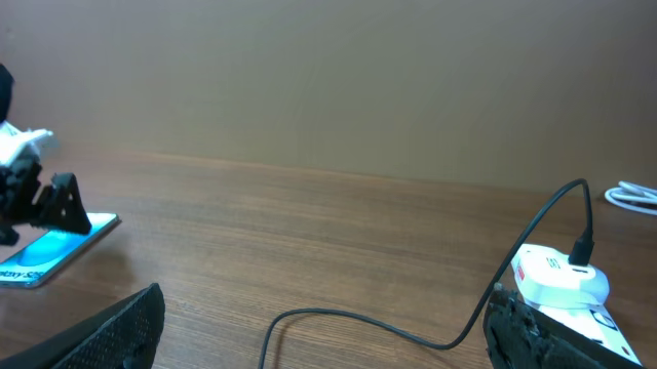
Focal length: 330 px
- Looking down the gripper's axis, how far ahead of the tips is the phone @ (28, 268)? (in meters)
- 0.23 m
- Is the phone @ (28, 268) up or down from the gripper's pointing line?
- down
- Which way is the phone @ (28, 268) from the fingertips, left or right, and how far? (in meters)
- left by 0.34 m
